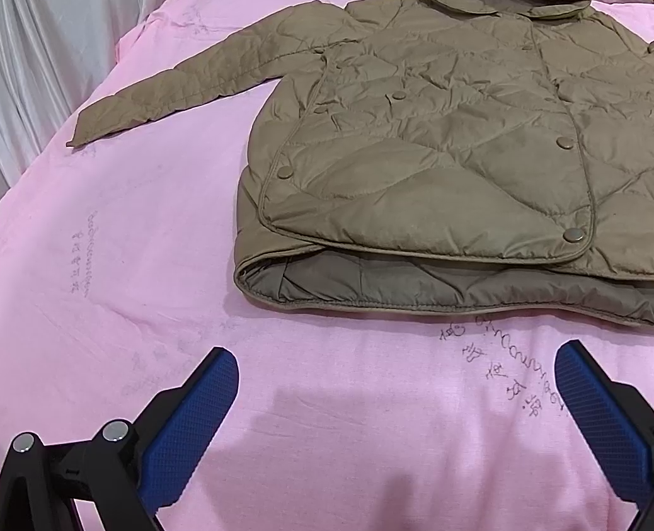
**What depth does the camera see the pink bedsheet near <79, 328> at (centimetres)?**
26.0

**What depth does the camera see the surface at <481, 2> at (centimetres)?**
44.5

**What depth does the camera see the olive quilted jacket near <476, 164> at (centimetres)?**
23.6

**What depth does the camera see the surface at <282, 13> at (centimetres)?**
48.2

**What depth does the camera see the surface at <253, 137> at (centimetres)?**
32.7

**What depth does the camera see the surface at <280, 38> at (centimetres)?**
45.0

